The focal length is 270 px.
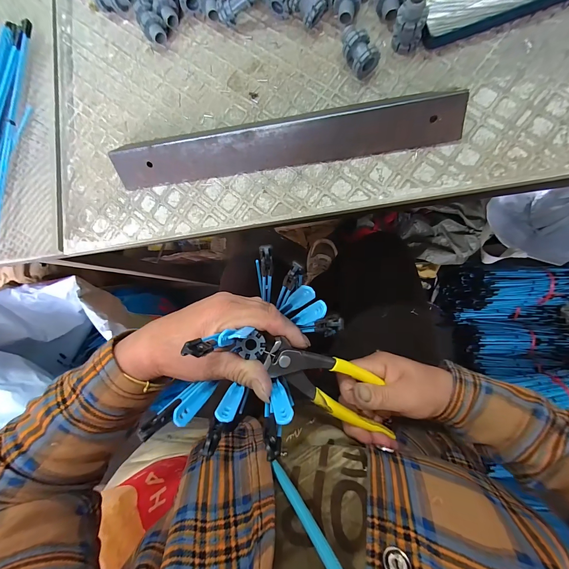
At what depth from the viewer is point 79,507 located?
0.231 metres

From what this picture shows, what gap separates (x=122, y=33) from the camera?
0.303 meters

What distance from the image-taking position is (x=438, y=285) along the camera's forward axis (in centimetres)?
90.6

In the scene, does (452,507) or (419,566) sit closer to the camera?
(419,566)

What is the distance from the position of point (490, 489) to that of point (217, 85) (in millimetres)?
429

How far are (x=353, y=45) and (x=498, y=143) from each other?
14.9cm

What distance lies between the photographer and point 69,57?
31.3cm

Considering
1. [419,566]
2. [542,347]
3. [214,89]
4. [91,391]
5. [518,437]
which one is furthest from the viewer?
[542,347]

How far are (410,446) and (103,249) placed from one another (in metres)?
0.376

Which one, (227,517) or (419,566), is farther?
(227,517)

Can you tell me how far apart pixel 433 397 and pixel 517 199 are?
2.959 ft

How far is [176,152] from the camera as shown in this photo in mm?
257

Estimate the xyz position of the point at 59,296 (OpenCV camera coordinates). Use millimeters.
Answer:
(-571, 30, 698)

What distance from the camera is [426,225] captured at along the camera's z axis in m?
0.805

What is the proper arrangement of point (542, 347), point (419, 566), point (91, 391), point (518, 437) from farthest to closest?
point (542, 347) → point (518, 437) → point (91, 391) → point (419, 566)

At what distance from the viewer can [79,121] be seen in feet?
1.000

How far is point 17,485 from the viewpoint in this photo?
0.209 meters

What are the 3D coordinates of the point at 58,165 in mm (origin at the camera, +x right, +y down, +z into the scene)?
(-250, -132, 305)

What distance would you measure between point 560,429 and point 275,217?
1.003 feet

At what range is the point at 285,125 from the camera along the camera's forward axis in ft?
0.776

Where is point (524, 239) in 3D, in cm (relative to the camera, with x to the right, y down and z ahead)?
(64.9, -12.3, 74.4)

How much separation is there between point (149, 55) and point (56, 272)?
40.67 inches
